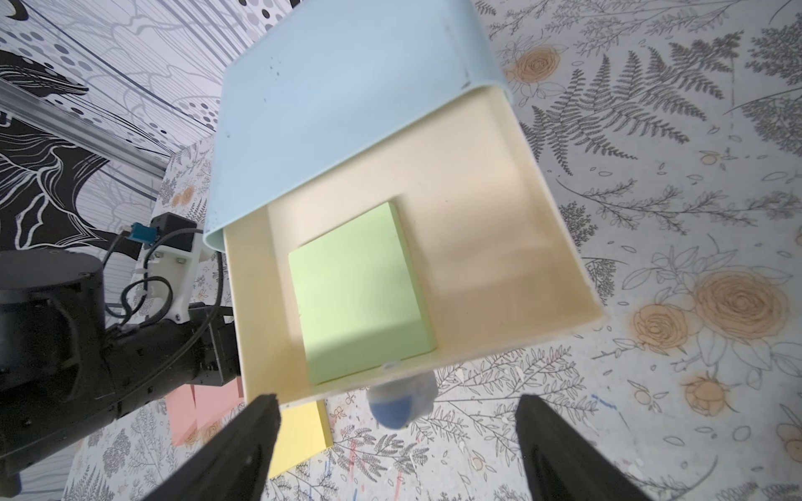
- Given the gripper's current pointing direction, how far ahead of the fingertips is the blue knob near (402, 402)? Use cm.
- 1.5 cm
